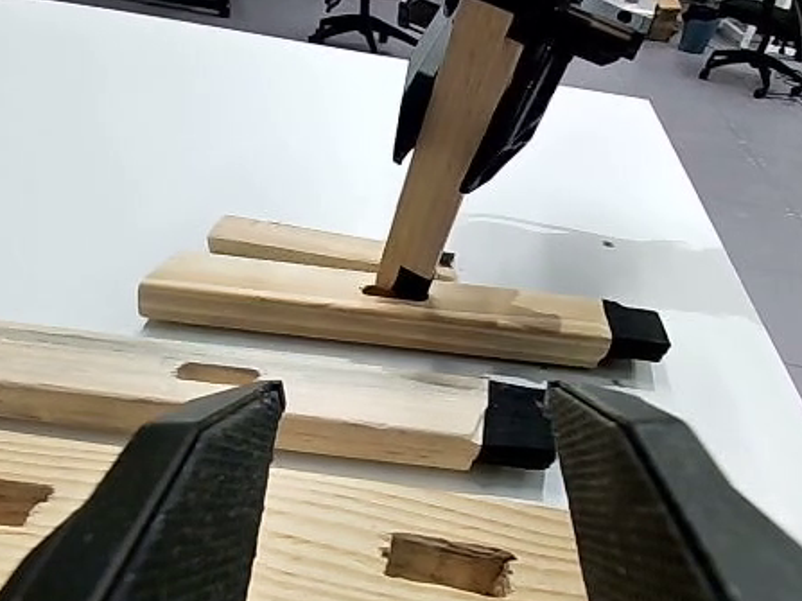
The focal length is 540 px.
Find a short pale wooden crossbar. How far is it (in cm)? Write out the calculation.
Pixel: (427, 189)
Edges: (408, 295), (495, 8)
Size in the image = sqrt((495 - 408)^2 + (295 - 8)^2) = 300 px
Actual size: about 11.6 cm
Distance from the camera = focal length * actual size / size in the image = 540 * 11.6 / 300 = 20.9 cm
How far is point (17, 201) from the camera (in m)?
0.313
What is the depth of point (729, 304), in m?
0.319
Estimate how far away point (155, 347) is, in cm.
21.4
